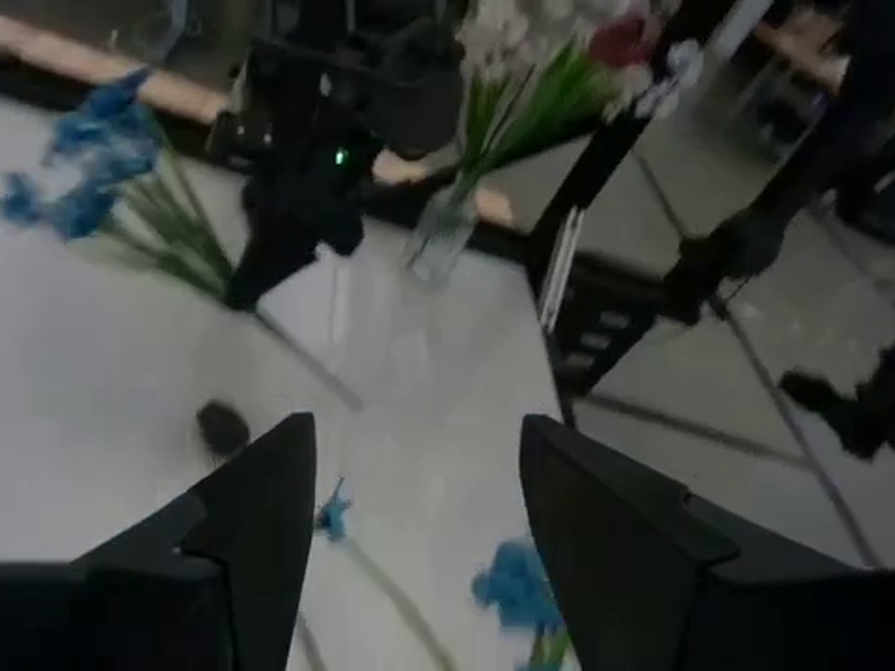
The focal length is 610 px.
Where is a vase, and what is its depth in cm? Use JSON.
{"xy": [446, 224], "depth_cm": 68.1}
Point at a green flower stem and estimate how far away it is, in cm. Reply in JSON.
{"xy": [409, 612], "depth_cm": 44.0}
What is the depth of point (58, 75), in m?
0.73
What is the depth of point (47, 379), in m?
0.47
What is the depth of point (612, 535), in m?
0.07
